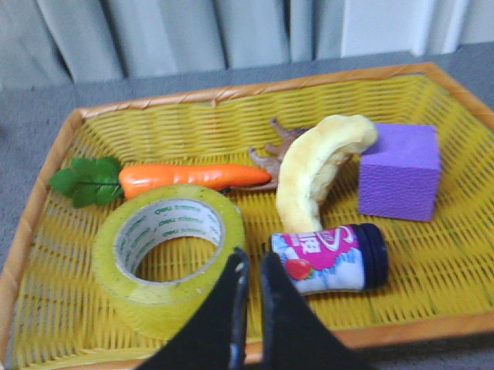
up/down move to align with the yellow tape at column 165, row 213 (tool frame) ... Down: 70 mm.
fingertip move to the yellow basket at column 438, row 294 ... Right: 139 mm / down: 108 mm / forward: 130 mm.
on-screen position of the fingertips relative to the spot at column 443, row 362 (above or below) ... Above.
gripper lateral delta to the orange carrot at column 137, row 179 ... Left: 102 mm.
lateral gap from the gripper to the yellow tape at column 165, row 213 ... Left: 69 mm.
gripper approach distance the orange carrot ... 233 mm.
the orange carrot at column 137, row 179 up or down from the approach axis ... Down.
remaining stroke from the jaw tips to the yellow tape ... 190 mm.
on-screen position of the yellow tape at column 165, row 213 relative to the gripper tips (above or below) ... Above.
